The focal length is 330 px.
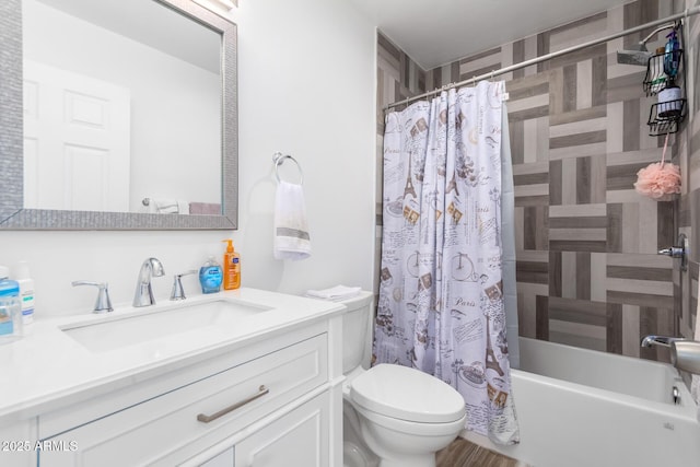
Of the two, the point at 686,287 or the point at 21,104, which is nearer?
the point at 21,104

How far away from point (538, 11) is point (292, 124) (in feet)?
5.70

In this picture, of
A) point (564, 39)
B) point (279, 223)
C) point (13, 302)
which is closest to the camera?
point (13, 302)

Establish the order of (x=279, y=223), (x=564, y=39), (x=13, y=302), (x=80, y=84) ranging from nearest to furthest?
(x=13, y=302) < (x=80, y=84) < (x=279, y=223) < (x=564, y=39)

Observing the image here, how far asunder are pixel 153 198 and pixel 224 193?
25cm

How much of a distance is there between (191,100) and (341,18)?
1.15m

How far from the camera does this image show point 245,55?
4.50ft

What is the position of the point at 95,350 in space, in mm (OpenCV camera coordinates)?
(-680, 313, 872)

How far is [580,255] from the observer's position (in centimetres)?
208

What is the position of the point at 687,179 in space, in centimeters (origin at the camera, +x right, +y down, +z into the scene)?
(154, -24, 149)

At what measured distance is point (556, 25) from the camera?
2.17 m

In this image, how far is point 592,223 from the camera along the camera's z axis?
2035 mm

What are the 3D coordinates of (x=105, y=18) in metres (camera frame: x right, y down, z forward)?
(-0.76, -0.67, 1.01)

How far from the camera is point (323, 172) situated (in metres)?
1.76

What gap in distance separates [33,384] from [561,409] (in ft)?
6.07

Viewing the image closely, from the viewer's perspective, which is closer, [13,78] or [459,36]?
[13,78]

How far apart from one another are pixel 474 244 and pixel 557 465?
1077mm

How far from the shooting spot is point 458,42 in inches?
92.8

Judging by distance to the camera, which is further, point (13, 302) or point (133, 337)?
point (133, 337)

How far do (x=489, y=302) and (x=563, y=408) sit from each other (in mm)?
550

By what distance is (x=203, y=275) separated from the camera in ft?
3.92

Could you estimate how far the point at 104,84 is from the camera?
1003mm

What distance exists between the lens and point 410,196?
2.02 m
